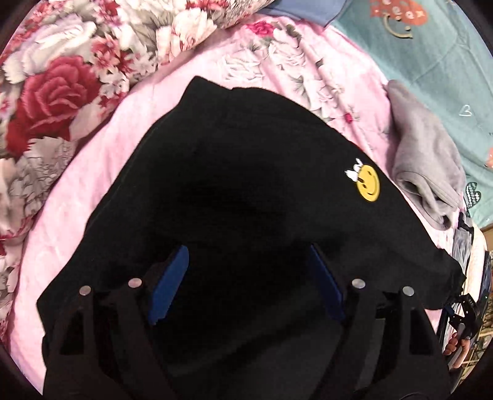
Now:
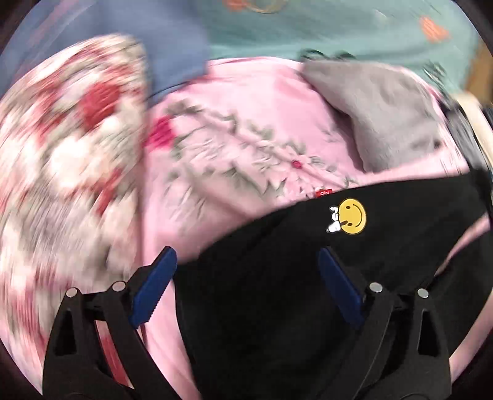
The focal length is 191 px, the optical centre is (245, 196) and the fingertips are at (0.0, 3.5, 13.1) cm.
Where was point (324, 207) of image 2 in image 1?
[352, 153]
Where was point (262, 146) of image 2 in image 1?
[332, 86]
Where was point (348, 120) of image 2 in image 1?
[398, 137]
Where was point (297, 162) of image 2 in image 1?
[350, 116]
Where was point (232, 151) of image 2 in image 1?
[308, 73]
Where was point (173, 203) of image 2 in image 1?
[239, 58]
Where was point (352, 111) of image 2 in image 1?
[410, 124]
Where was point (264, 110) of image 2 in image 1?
[346, 78]
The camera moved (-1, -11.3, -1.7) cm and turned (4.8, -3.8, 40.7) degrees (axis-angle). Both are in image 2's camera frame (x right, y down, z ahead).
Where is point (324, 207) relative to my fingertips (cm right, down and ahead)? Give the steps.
Same point in image 1: (352, 153)
Lens distortion: too large to triangulate
Depth by eye ~ 19.6 cm
Right of the camera ~ 8.6 cm
Down from the camera ~ 1.2 cm
Offset = (right, down, depth) - fingertips = (8.6, 1.2, 19.6) - (0.0, 3.5, 13.1) = (8.6, -2.3, 6.5) cm
Would the fingertips close on that exact spot? no
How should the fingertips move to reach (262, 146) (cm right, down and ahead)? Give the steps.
Same point in image 1: (332, 86)
Lens distortion: too large to triangulate
Depth by eye ~ 23.9 cm
Right of the camera ~ 2.2 cm
Down from the camera ~ -6.5 cm
Offset = (right, down, depth) - fingertips = (2.2, -6.5, 23.9) - (0.0, 3.5, 13.1) = (2.2, -10.0, 10.8) cm
Would the fingertips close on that exact spot? no
